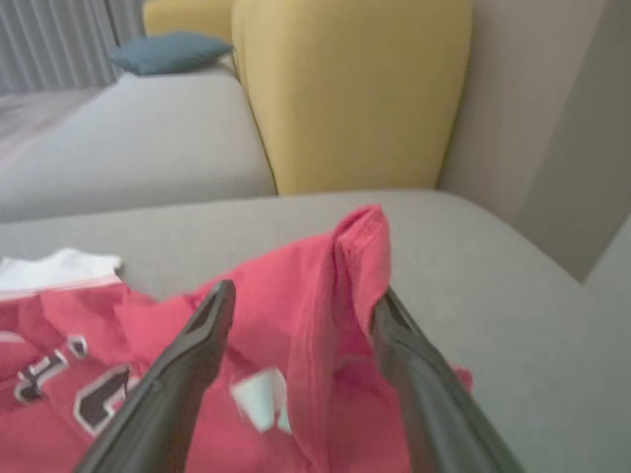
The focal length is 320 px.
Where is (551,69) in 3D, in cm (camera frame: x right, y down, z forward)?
(30.3, -21.5, 44.1)

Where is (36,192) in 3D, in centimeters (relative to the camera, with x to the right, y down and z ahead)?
(-50.0, -8.1, 54.8)

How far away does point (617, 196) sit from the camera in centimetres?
52.9

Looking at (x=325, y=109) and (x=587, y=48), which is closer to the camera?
(x=587, y=48)

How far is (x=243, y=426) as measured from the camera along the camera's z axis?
171 millimetres

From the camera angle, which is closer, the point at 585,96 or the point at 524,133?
the point at 585,96

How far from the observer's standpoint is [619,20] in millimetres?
377

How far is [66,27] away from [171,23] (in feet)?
4.415

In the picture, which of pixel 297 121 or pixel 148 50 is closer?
pixel 297 121

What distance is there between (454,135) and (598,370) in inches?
18.85

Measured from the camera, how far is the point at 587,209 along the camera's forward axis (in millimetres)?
531

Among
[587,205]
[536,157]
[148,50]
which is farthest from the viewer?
[148,50]

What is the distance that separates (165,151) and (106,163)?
0.369ft

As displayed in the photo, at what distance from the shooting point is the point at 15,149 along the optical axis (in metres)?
1.677

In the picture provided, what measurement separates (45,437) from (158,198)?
48.5 centimetres

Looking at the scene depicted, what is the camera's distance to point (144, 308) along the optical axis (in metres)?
0.210

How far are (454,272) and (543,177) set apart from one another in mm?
262

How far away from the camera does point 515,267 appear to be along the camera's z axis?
0.353m

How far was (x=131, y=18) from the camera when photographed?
2.941 m

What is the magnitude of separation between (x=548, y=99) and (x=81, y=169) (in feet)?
2.496

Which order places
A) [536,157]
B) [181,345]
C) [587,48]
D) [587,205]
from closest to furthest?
[181,345] → [587,48] → [536,157] → [587,205]

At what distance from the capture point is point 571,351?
0.259 m

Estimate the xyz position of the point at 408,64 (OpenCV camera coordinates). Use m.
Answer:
(0.139, -0.259, 0.514)
